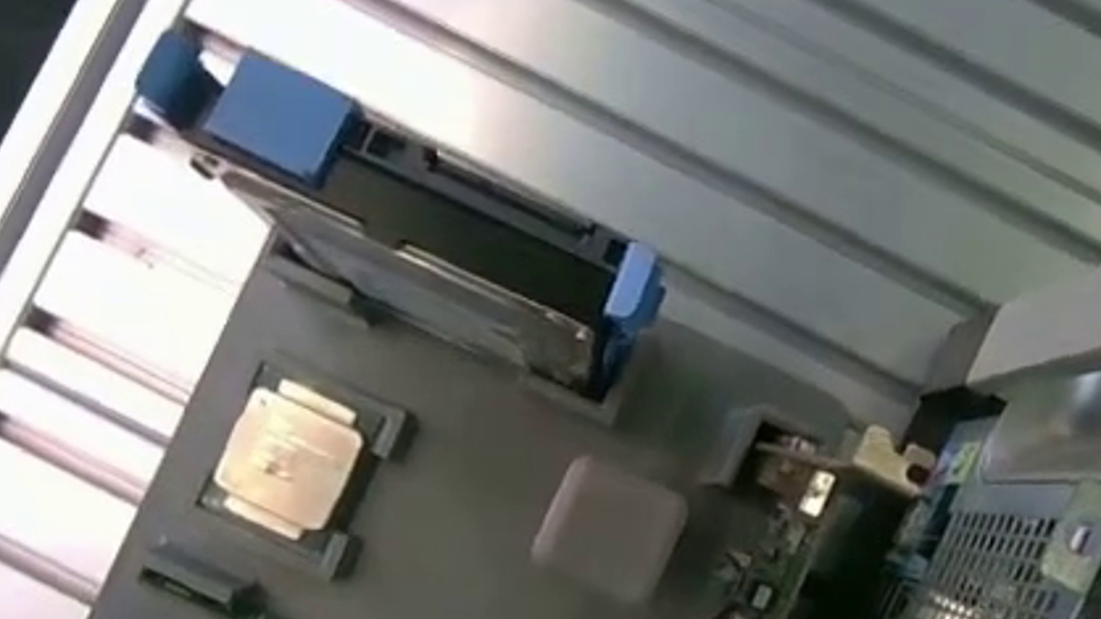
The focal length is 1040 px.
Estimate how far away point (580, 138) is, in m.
0.383
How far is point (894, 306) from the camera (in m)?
0.384
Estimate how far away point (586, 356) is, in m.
0.264
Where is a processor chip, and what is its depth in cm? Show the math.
Position in the image: (293, 449)
Opposite edges: (258, 526), (318, 397)
Span in pixels = √((318 - 258)² + (526 - 397)²) = 142 px
Physical span ≈ 4.9 cm
Distance from the camera = focal length · physical span / span in pixels = 1040 · 4.9 / 142 = 35.9 cm
